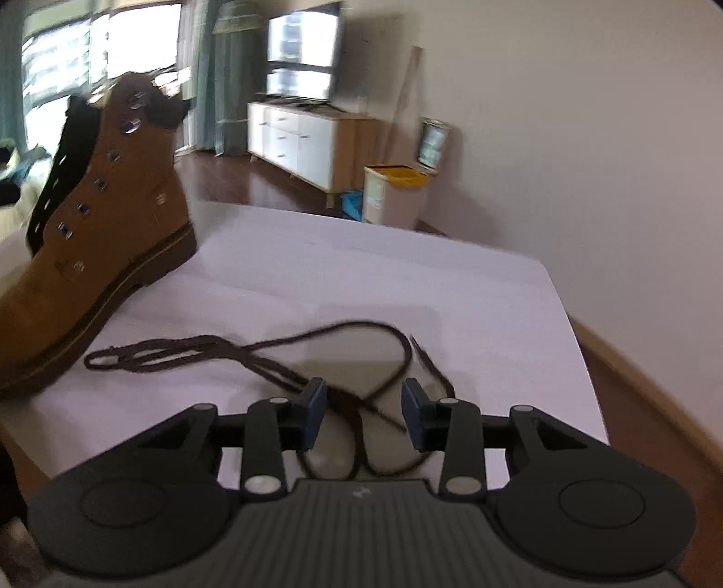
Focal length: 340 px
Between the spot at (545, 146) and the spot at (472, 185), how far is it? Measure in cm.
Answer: They're about 46.5 centimeters apart.
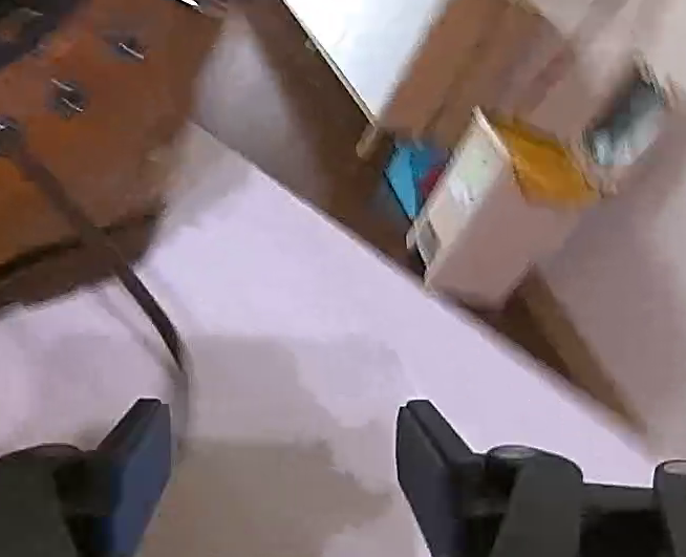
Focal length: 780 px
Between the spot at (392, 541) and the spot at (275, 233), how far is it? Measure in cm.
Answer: They're about 19.3 centimeters apart.
